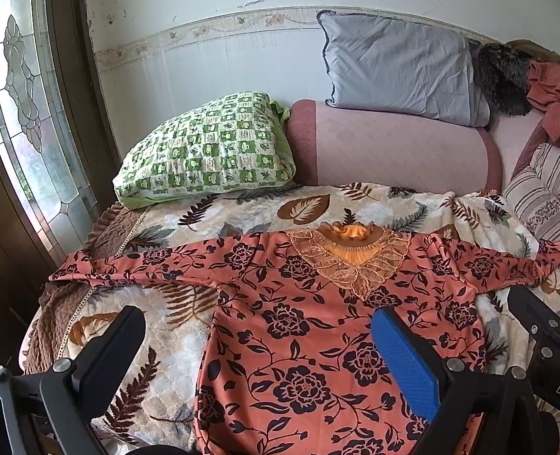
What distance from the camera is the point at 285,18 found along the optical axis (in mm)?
787

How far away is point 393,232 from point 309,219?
20.9cm

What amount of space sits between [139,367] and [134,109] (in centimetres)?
116.6

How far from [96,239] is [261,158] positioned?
0.509 metres

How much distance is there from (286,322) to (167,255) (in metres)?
0.314

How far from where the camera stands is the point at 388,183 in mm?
799

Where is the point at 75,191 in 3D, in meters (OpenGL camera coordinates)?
(-0.873, 0.161, -0.896)

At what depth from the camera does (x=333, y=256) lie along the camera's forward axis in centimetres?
54.6

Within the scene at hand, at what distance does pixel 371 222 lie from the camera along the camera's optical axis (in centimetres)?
63.6

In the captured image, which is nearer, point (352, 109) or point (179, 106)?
point (352, 109)

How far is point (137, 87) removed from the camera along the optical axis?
0.988 m

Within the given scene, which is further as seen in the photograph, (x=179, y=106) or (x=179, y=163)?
(x=179, y=106)

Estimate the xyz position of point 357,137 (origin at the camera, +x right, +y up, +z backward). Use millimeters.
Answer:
(245, 279, -779)

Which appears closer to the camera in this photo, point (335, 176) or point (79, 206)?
point (335, 176)

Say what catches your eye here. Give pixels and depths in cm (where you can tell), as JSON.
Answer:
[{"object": "stained-glass window", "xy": [19, 85]}, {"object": "pink bolster", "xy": [388, 150], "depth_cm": 76.8}, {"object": "grey pillow", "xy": [401, 67], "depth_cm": 73.3}, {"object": "leaf-print blanket", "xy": [180, 324], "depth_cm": 40.9}, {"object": "green checked pillow", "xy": [206, 150], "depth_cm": 68.5}]

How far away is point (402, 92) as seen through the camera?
2.516 feet

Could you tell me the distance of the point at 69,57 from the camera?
682mm

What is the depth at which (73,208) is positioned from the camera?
890 millimetres
